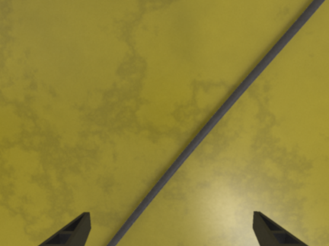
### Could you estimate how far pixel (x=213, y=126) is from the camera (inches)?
8.6 inches.

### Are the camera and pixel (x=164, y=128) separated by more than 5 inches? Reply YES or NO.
YES.

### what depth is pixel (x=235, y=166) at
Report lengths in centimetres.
23.2 centimetres.

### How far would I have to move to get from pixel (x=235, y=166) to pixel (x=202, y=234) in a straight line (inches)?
2.9 inches.

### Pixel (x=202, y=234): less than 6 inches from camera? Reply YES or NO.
NO.

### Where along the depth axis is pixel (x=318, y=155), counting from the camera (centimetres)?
22.8 centimetres.

